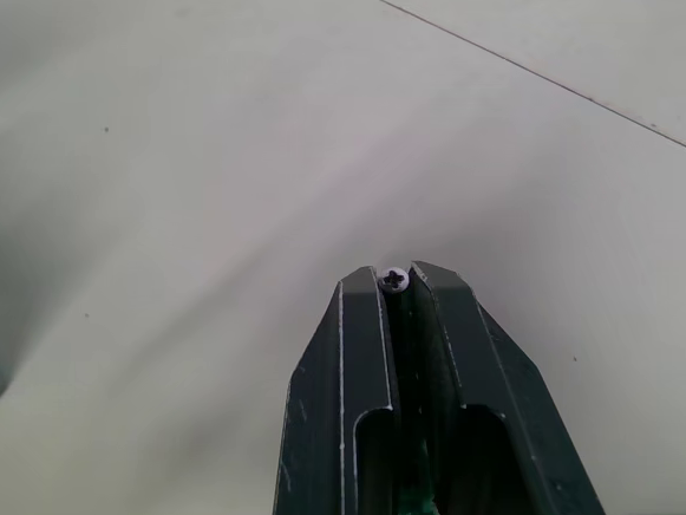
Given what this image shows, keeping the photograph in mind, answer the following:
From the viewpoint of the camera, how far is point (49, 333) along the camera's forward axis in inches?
5.09

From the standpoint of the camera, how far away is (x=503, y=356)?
6.5cm

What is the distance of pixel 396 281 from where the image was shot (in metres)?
0.090

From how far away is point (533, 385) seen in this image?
0.204 feet

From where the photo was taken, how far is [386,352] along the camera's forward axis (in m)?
0.066

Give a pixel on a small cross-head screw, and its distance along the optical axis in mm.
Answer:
(392, 279), 91 mm

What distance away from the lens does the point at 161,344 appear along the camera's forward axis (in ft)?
0.410

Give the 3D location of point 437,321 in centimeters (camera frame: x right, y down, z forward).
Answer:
(1.4, 1.0, 7.0)

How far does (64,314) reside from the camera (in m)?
0.132

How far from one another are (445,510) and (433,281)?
35mm

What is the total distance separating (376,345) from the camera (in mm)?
67

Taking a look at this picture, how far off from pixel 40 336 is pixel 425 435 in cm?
11.3

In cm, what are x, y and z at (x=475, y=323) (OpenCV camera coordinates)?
(2.0, 1.0, 6.9)
